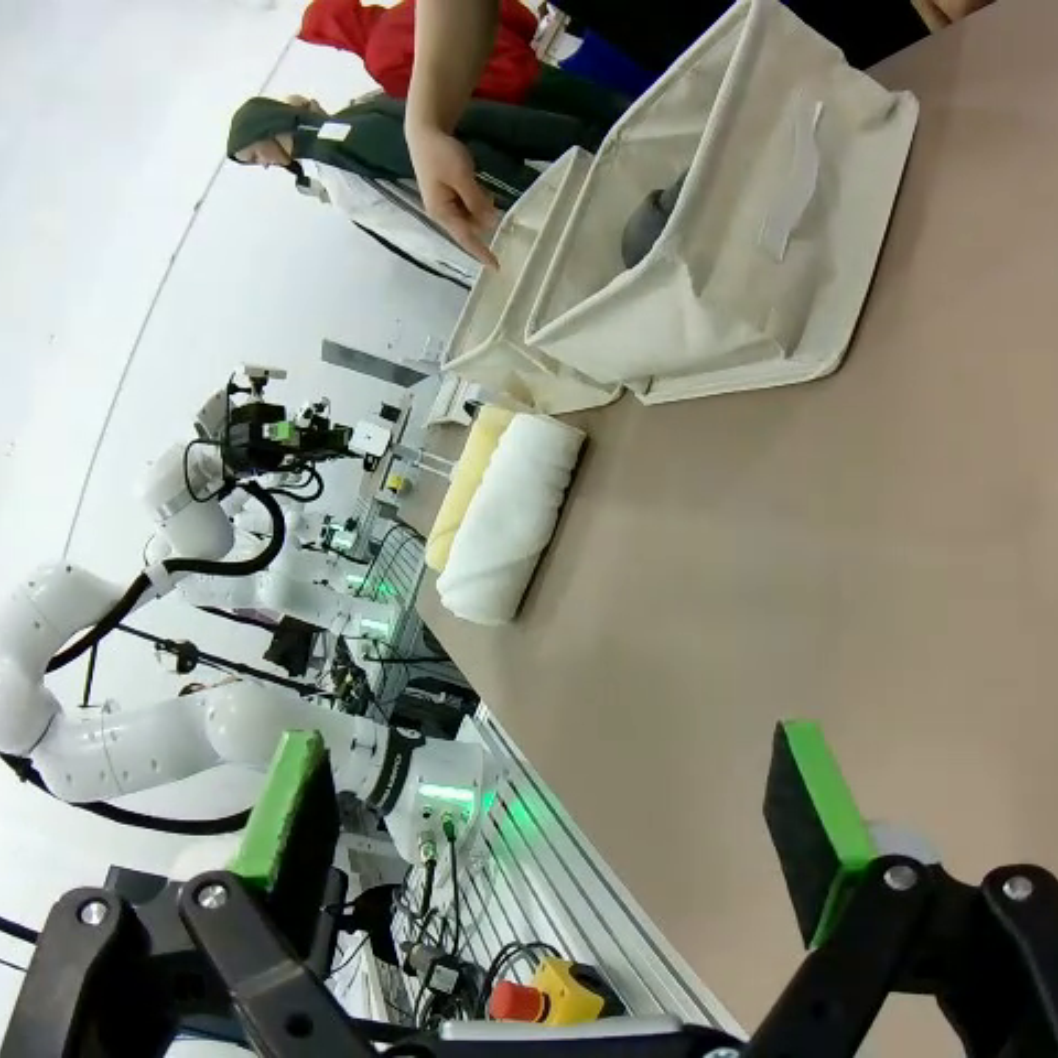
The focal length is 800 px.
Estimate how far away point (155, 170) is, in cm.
400.2
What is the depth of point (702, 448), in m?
0.56
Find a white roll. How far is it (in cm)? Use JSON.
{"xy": [508, 527], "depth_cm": 74.7}
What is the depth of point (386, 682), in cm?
213.9
